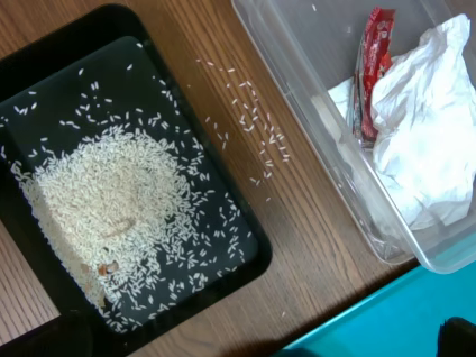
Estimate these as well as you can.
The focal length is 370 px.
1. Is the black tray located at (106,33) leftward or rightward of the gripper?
left
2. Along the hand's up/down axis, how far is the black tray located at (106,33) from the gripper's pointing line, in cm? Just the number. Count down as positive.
-6.6
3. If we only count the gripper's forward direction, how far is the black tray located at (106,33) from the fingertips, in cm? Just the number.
29.5
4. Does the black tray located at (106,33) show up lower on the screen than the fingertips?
no
